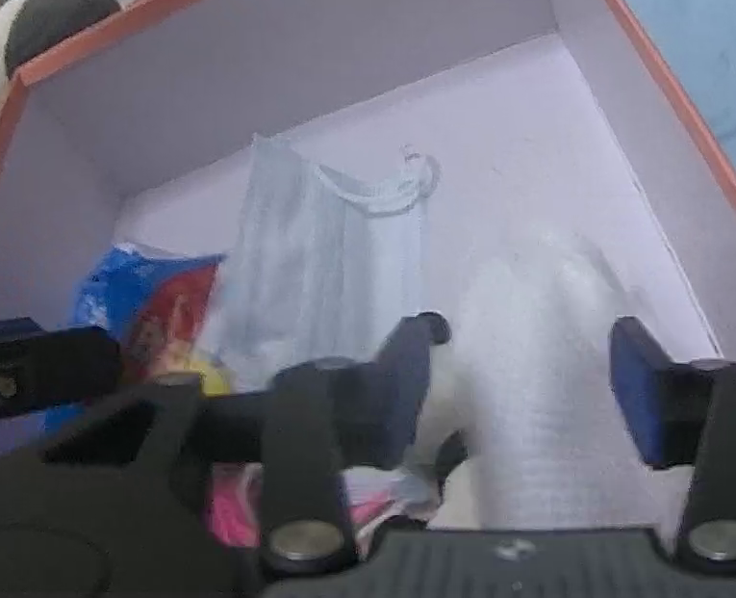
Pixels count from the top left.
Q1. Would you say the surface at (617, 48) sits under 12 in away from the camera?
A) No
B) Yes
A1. B

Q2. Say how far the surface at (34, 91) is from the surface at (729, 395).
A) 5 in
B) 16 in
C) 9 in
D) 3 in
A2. B

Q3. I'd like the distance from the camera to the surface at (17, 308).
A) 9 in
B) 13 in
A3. B

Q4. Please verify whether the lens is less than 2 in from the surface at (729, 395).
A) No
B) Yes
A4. A

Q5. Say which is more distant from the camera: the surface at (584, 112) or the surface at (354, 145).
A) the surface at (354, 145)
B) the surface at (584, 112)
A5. A

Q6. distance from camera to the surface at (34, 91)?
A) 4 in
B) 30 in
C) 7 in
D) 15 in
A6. D

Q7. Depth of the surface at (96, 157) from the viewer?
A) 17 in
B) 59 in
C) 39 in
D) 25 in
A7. A

